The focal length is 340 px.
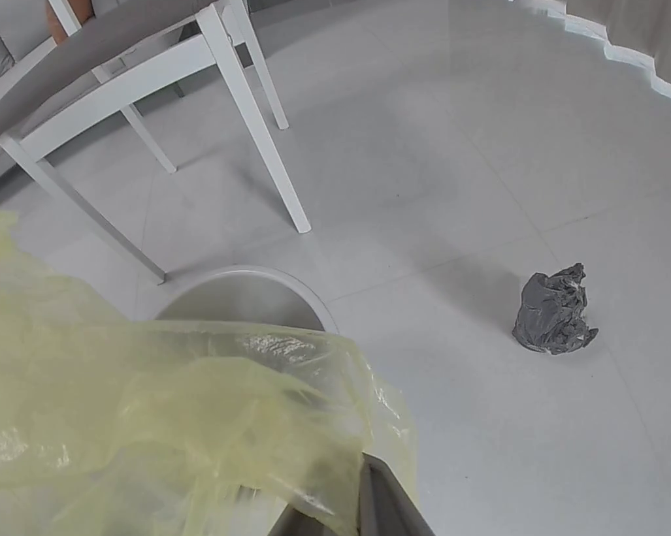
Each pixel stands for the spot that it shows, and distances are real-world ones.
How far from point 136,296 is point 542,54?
1.300 metres

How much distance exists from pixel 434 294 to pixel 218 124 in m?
0.836

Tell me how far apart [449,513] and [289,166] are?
0.741 meters

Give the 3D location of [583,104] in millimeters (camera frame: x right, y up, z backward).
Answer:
(623, 421, -687)

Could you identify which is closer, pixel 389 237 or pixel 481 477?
pixel 481 477

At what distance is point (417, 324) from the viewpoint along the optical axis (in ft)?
1.665

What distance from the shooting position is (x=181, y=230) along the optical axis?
75.2 centimetres

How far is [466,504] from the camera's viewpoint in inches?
14.17

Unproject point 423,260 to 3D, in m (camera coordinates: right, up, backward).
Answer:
(0.150, 0.014, -0.563)

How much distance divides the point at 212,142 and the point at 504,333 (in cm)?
88.9

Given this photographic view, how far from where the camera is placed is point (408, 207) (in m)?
0.631

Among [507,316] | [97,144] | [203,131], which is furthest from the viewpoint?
[97,144]

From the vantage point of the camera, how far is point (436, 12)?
1.124m

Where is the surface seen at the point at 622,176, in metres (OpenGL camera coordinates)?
(0.593, 0.197, -0.554)

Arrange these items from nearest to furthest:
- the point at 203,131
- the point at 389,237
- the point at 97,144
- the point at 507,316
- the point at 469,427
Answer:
the point at 469,427, the point at 507,316, the point at 389,237, the point at 203,131, the point at 97,144

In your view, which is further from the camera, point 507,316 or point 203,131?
point 203,131

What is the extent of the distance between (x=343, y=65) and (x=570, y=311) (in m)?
0.991

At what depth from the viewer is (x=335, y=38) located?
3.721 ft

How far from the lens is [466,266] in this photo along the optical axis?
21.19 inches

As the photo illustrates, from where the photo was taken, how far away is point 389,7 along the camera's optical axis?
1.230 m

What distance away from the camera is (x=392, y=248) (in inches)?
23.29

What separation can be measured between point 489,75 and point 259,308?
89.0cm

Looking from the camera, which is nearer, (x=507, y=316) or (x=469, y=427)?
(x=469, y=427)
